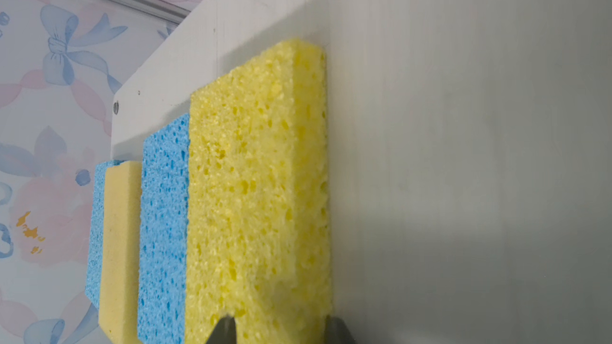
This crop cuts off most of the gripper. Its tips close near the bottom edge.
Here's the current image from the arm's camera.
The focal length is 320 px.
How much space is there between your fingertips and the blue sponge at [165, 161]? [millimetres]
~118 mm
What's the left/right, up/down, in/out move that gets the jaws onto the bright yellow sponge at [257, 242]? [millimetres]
9 mm left; 18 mm up; 17 mm forward
